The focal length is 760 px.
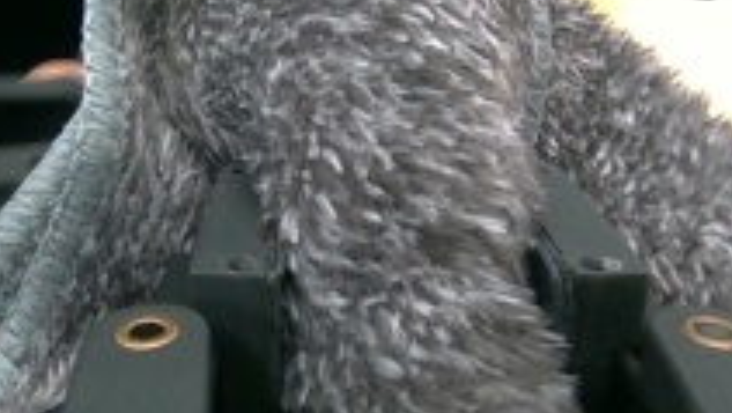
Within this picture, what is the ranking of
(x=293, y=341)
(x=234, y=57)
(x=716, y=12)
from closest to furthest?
(x=293, y=341), (x=234, y=57), (x=716, y=12)

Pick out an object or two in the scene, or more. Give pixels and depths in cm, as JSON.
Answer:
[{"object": "grey fuzzy cloth", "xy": [372, 98], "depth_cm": 8.6}]

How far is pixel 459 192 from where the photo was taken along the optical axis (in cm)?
8.2

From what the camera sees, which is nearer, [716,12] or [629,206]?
[629,206]

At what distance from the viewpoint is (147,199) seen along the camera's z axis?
0.318 feet

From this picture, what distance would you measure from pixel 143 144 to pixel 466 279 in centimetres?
4.8

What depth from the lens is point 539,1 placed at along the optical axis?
0.125 metres

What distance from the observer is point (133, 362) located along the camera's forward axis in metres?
0.066

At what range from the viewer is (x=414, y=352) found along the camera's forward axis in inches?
2.91

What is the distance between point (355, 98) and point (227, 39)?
0.084 feet

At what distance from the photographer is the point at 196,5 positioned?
110 millimetres

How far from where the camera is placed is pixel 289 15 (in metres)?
0.094

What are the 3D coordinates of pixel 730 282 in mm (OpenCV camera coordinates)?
(50, 10, 108)

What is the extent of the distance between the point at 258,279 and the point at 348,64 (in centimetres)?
2.9

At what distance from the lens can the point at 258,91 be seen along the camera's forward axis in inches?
3.59

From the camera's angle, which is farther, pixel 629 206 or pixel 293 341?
pixel 629 206

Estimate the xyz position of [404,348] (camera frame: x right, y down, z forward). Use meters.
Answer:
(0.004, 0.014, 0.074)

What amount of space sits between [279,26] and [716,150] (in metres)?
0.076
